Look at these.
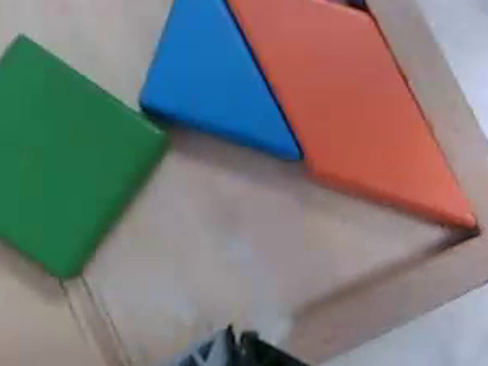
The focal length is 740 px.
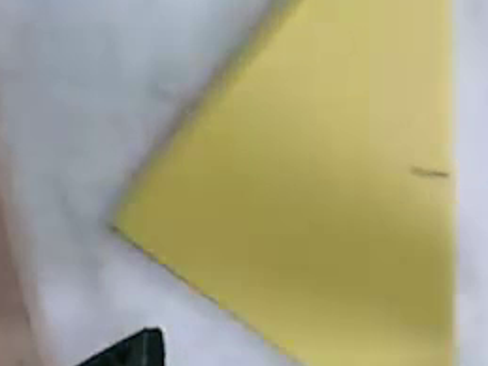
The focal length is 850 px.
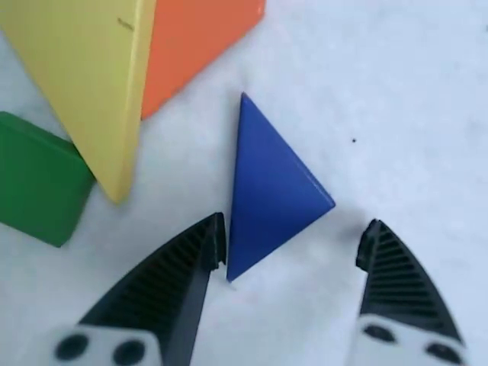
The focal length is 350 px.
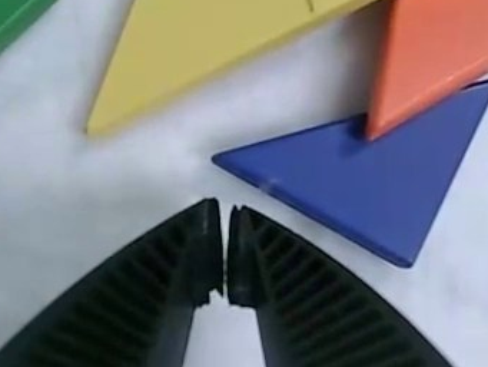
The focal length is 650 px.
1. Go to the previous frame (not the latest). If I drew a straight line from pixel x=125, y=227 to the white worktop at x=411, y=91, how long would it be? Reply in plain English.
roughly 10.3 cm
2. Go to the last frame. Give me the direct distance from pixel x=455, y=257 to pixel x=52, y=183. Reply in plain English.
The distance is about 9.2 cm.
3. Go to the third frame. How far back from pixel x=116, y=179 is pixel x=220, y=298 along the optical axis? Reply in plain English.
Just about 2.7 cm.
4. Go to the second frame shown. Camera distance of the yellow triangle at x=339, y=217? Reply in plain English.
12.3 cm.
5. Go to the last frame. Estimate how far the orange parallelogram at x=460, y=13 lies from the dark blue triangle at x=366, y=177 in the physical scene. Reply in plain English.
~4.1 cm
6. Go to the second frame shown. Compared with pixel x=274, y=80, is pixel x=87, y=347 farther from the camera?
yes
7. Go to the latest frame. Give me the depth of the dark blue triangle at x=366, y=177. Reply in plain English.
14.0 cm.
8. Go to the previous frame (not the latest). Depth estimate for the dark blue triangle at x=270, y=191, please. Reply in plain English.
About 11.0 cm from the camera.
